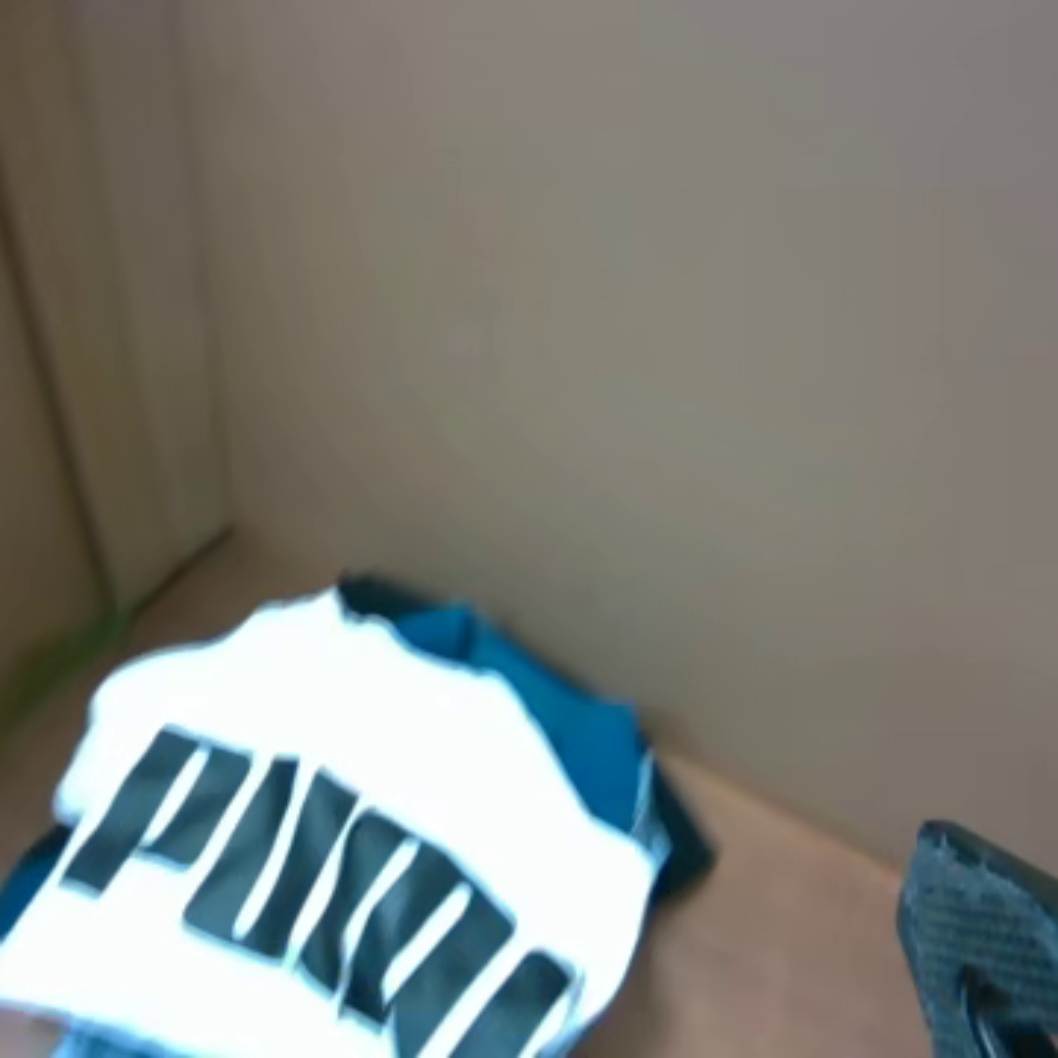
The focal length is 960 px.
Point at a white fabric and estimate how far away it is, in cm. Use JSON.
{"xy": [307, 689], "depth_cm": 46.3}
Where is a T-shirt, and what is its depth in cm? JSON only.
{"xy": [345, 886], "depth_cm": 38.6}
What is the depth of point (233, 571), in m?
0.701
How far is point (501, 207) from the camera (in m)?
0.422
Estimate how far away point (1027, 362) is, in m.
0.335
